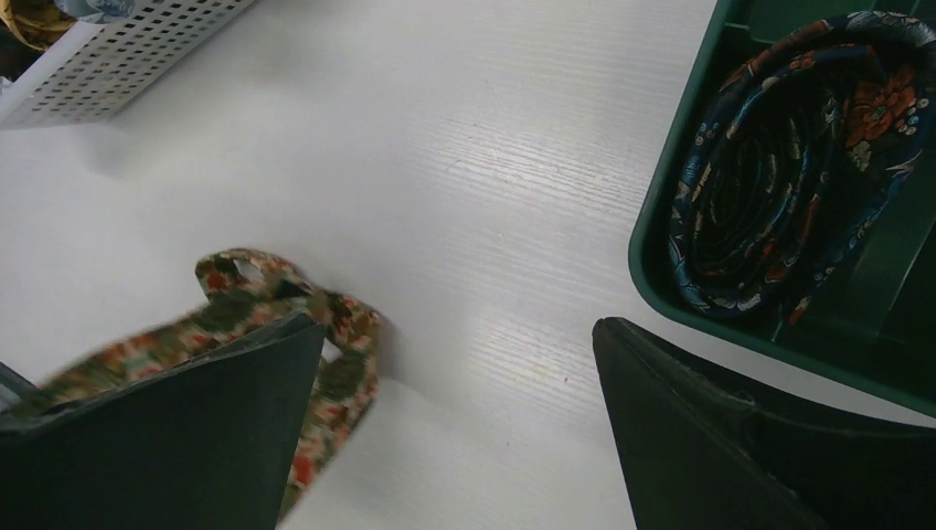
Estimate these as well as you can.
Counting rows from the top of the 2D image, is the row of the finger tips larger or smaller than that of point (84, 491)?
Smaller
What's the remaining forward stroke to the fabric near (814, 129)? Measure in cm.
8.4 cm
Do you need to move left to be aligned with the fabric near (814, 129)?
No
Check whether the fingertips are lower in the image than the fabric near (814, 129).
Yes
